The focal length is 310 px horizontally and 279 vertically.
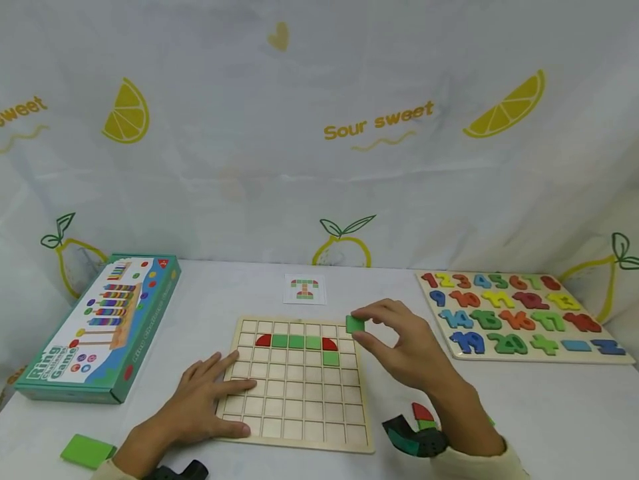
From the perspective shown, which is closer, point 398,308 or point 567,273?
point 398,308

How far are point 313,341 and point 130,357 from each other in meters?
0.299

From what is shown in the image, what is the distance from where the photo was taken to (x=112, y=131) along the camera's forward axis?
0.474 meters

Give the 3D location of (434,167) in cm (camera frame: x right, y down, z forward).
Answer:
(20.0, -14.3, 58.4)

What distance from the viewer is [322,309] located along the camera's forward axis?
61.3cm

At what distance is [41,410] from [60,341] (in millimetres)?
106

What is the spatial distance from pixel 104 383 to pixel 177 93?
1.586ft

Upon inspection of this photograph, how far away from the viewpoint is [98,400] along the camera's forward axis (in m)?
0.403

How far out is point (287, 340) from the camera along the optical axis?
21.61 inches

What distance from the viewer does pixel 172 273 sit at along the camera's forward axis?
613mm

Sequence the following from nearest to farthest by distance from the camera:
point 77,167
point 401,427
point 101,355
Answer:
point 401,427 < point 101,355 < point 77,167

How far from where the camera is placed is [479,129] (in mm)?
562

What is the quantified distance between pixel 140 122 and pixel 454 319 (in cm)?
66.7

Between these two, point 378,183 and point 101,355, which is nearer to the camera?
point 101,355

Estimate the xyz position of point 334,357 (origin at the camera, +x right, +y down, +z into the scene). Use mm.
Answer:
(23, 221, 532)

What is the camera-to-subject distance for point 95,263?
65.0cm

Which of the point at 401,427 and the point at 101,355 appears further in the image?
the point at 101,355

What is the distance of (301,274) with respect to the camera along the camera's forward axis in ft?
2.284

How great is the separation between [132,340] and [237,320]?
7.05 inches

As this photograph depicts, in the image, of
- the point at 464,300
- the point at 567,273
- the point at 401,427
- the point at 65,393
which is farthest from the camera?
the point at 567,273

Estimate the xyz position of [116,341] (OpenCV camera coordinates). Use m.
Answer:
(-0.325, 0.182, 0.461)

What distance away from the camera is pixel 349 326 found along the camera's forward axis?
0.407 meters

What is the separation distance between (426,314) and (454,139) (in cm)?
35.3
